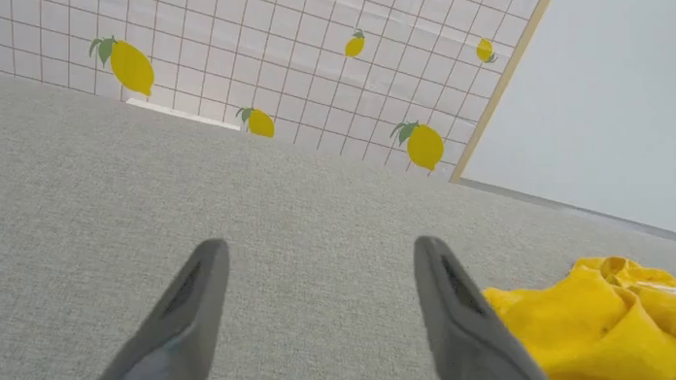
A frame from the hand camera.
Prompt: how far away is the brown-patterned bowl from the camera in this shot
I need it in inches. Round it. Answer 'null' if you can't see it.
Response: null

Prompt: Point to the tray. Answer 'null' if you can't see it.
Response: null

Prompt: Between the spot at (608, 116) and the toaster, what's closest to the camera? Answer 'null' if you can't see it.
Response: null

